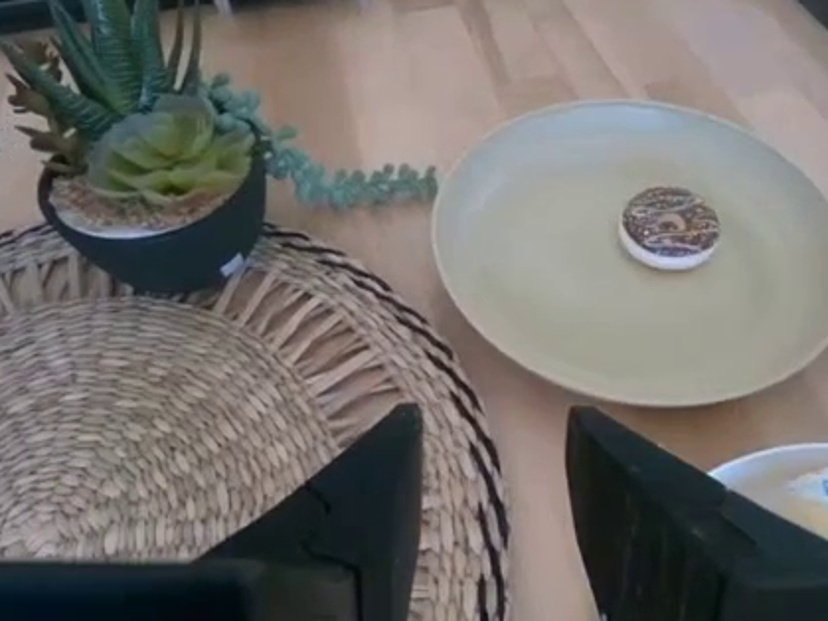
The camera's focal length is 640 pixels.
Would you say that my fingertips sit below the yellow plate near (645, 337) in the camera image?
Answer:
yes
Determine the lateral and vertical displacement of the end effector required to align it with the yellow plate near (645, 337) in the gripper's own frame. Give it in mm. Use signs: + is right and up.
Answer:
(87, -47)
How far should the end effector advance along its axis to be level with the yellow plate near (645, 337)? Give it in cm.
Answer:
18.3
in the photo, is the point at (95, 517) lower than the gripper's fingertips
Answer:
yes
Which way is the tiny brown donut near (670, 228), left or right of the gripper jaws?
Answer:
right
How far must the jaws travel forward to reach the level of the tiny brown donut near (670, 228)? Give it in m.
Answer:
0.221
